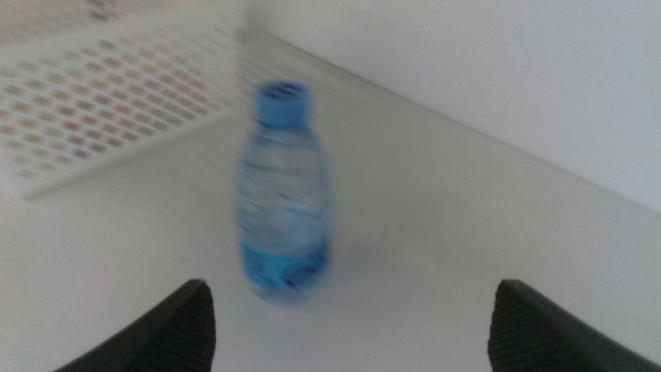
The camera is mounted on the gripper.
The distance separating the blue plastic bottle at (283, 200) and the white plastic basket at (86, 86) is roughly 24.1 centimeters.
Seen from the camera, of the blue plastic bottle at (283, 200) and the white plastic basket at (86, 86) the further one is the white plastic basket.
